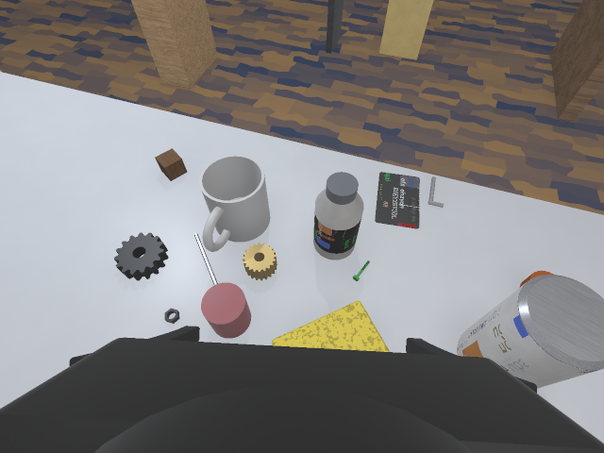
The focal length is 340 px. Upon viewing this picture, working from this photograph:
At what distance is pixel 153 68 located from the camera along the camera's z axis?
1.863m

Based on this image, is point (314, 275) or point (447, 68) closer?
point (314, 275)

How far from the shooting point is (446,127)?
1.579 m

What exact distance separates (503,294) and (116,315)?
1.350ft

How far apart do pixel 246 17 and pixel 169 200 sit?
2.187 m

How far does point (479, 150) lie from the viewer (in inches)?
58.81

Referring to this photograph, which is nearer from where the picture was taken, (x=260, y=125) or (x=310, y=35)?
(x=260, y=125)

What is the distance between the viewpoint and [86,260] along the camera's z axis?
39.3 cm

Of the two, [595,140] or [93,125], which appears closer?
[93,125]

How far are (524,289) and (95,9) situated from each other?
2921mm

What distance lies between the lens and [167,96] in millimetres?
1720

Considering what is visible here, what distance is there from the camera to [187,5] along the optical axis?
156.3 centimetres

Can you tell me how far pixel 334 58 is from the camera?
1914 mm

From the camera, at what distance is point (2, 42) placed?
2.020 m

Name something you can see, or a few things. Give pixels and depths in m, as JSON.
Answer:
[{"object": "mug", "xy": [238, 213], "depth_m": 0.360}, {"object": "can", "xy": [542, 331], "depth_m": 0.223}, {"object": "nut", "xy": [169, 313], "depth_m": 0.353}, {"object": "bolt", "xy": [359, 274], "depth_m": 0.376}, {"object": "gear", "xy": [260, 267], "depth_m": 0.363}, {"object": "cylinder", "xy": [226, 310], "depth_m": 0.313}]

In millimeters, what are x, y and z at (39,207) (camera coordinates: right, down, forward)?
(-337, -25, 437)

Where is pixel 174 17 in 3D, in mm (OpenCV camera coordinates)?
(-565, -923, 1504)

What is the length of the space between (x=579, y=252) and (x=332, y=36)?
5.973 ft
